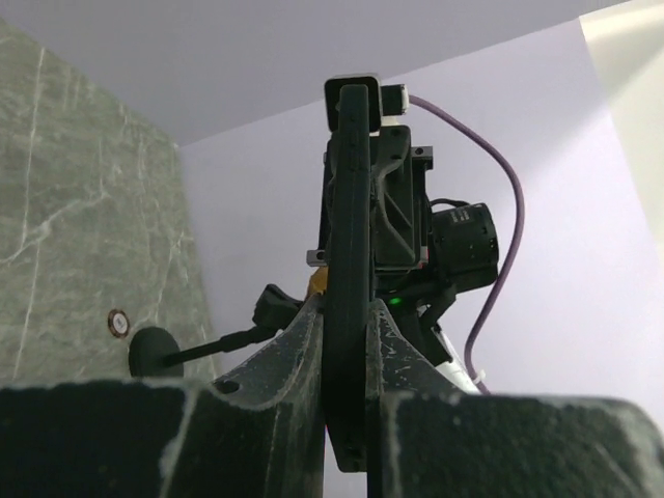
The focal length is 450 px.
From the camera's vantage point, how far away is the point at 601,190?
842 mm

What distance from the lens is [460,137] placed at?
35.03 inches

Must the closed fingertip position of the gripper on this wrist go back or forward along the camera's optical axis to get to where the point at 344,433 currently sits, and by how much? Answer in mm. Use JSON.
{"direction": "back", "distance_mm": 37}

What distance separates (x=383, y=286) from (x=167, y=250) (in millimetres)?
548

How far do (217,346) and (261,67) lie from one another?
0.486 m

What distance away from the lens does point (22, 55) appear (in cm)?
60.0

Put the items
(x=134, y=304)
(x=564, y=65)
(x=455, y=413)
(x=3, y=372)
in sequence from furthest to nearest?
(x=564, y=65)
(x=134, y=304)
(x=3, y=372)
(x=455, y=413)

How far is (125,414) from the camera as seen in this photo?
0.038 m

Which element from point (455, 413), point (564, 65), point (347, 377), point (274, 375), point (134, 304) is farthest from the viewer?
point (564, 65)

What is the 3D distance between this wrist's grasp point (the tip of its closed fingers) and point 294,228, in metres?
0.779

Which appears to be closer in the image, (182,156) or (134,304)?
(134,304)

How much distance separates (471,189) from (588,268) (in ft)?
0.900

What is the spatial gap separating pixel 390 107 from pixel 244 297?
2.146 feet

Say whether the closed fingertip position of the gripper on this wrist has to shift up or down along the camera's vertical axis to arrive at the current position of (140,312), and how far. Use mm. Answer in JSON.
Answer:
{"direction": "down", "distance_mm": 75}

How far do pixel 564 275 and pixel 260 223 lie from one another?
614 mm

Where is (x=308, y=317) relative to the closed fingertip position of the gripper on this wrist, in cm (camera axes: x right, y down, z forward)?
(-1.3, 0.0, -3.0)

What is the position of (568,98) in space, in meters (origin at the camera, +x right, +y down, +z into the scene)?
(0.482, -0.308, 0.872)

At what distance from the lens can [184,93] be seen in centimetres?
82.8

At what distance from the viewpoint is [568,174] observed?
2.799 ft

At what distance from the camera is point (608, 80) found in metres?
0.887

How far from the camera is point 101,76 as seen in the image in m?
0.733

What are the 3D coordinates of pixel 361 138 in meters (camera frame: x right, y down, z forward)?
(0.011, -0.041, 0.166)

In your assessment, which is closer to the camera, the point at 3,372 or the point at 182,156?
the point at 3,372

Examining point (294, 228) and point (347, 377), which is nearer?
point (347, 377)

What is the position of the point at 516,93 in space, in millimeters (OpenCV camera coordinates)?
(378, -318, 888)

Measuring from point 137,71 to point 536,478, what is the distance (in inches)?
32.99

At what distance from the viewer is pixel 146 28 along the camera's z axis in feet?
2.176
